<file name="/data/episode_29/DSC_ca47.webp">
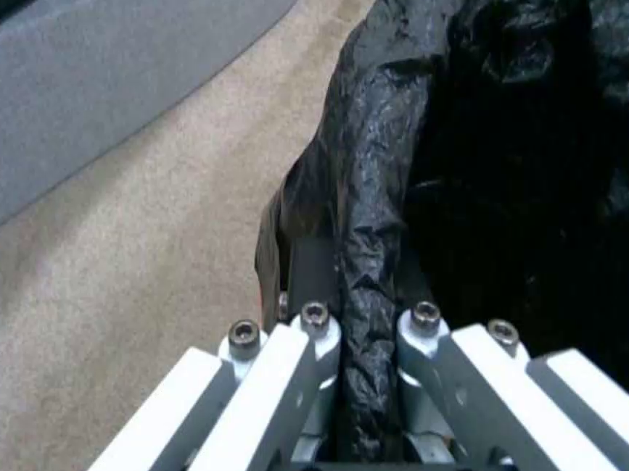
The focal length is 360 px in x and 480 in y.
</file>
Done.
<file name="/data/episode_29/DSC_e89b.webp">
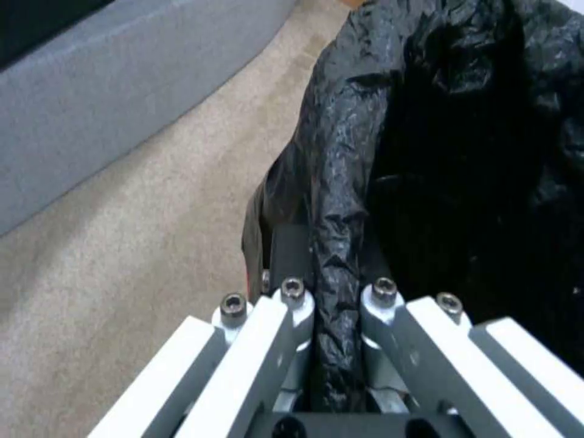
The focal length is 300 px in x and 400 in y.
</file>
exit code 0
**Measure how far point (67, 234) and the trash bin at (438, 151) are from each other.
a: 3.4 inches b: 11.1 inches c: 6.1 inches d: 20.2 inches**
d: 20.2 inches

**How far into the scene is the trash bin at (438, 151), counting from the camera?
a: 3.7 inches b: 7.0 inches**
b: 7.0 inches

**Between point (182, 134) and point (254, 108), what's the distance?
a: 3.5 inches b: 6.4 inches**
b: 6.4 inches

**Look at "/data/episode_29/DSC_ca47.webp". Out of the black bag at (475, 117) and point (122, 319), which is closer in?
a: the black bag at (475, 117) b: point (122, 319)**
a: the black bag at (475, 117)

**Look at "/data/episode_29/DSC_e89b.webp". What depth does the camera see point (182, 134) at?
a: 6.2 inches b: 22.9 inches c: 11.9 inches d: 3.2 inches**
b: 22.9 inches

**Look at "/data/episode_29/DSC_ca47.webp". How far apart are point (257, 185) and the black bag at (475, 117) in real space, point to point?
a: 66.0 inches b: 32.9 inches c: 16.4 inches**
c: 16.4 inches

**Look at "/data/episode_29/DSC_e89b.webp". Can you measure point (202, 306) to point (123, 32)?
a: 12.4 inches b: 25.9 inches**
a: 12.4 inches

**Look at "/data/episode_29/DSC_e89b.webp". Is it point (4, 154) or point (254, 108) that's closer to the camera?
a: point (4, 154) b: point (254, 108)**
a: point (4, 154)

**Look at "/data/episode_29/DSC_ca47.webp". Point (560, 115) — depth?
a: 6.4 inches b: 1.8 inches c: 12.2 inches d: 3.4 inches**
a: 6.4 inches

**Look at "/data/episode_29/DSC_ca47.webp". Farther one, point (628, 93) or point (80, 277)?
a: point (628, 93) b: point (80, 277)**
b: point (80, 277)

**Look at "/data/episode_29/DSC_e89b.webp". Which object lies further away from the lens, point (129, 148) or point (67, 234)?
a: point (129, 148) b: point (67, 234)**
a: point (129, 148)

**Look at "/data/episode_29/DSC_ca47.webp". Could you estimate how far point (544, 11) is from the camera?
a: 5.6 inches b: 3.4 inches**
a: 5.6 inches

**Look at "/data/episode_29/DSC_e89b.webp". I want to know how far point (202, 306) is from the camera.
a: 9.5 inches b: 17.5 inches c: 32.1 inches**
b: 17.5 inches

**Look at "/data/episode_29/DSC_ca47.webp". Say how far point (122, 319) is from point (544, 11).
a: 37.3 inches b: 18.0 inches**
b: 18.0 inches

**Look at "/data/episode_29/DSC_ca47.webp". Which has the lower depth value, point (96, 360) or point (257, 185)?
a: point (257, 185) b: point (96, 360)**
b: point (96, 360)

